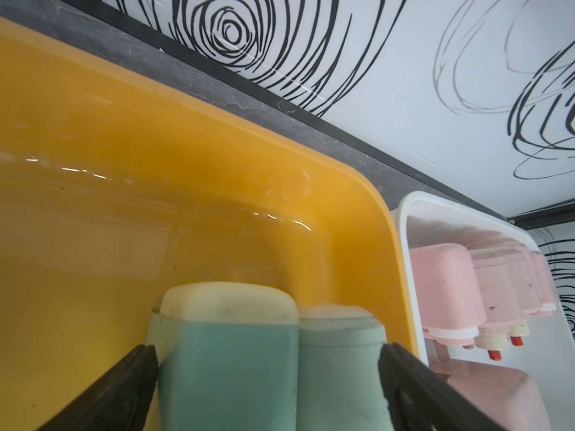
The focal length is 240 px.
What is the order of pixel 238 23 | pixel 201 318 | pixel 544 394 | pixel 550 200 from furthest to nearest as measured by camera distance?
pixel 550 200, pixel 544 394, pixel 238 23, pixel 201 318

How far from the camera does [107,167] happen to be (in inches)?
5.63

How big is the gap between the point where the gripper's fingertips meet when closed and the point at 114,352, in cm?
9.6

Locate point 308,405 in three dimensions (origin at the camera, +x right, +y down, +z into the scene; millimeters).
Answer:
(9, 79, 107)

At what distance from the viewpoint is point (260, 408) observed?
0.287 ft

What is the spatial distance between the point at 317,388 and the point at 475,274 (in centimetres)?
20.4

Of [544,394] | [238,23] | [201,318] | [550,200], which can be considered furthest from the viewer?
[550,200]

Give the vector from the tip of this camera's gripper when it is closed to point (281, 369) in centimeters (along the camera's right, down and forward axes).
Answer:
(0.6, 0.7, 0.1)

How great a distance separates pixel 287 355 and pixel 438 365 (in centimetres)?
24.9

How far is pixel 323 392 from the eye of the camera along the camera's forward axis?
108 mm

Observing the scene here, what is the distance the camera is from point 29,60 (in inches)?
3.47

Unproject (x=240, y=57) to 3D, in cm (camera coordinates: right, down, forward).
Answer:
(-5.2, -15.9, 25.7)

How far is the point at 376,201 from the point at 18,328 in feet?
0.733

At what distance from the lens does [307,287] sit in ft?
0.692

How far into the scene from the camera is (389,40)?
0.843 feet

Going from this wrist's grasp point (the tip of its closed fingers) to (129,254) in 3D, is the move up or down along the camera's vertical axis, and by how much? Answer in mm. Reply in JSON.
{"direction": "up", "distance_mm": 28}

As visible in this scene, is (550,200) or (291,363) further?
(550,200)

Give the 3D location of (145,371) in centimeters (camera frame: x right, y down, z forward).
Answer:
(-5.0, 5.2, 8.0)

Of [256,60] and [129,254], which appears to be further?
[256,60]

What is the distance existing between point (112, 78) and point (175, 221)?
87mm

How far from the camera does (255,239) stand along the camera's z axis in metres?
0.195

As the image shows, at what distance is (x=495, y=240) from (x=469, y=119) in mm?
159

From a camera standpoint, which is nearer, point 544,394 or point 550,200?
point 544,394

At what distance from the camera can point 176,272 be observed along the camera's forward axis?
6.08 inches

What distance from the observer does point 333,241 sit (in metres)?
0.221

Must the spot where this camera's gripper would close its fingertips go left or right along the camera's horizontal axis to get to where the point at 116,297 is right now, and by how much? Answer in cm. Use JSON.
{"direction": "left", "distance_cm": 9.2}

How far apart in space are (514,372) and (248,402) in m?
0.277
